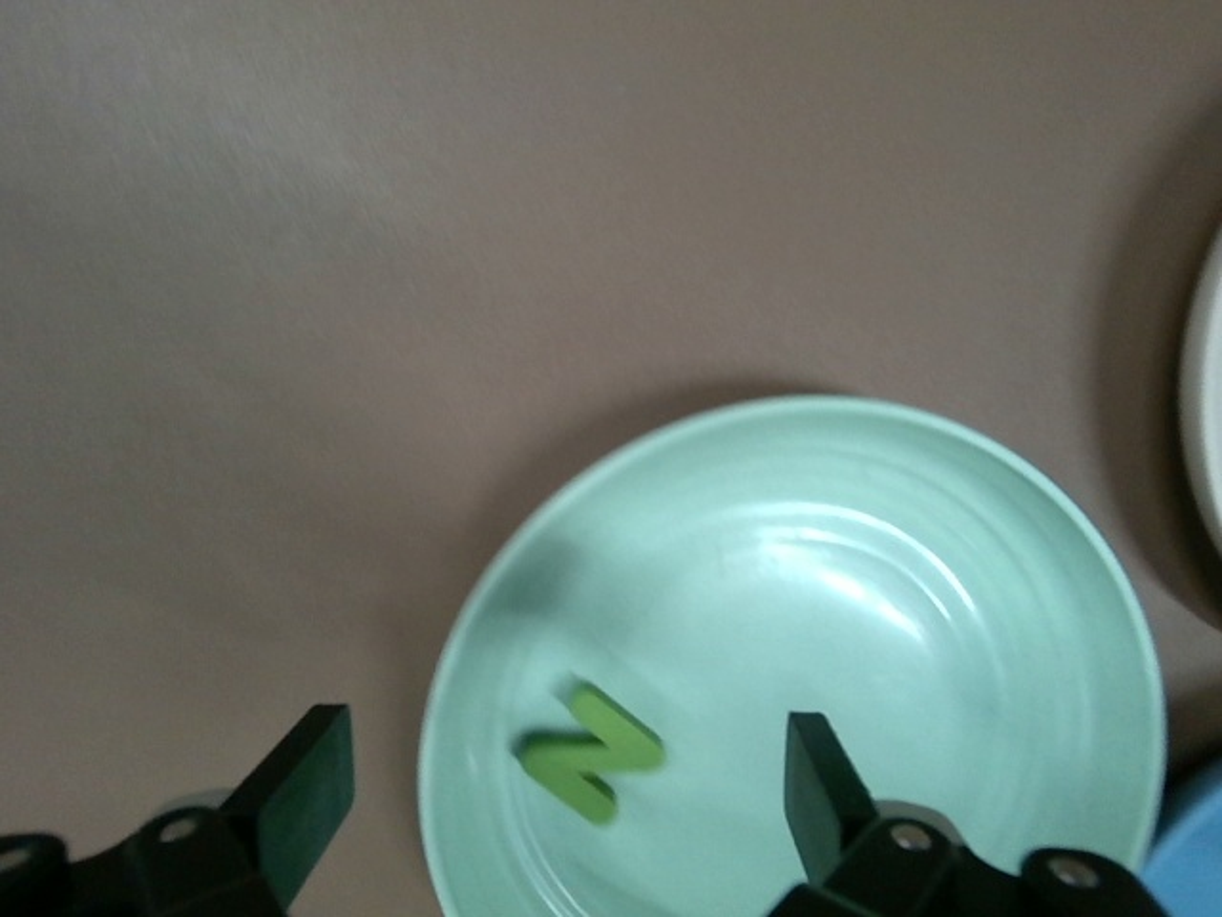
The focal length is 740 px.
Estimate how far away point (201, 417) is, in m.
0.194
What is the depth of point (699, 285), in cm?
20.1
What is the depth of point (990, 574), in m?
0.207
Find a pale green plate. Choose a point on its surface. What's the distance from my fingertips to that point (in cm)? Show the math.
Where the fingertips would meet: pixel (570, 746), depth ≈ 16.4 cm
Pale green plate: pixel (917, 574), depth ≈ 20.9 cm
Ahead = object depth − fingertip depth = 20.9 − 16.4 = 4.5 cm
Right of the fingertips ≈ 9.5 cm
Down from the fingertips ≈ -3.2 cm
Distance = √(ahead² + right² + down²) = √(4.5² + 9.5² + (-3.2)²) = 11.0 cm
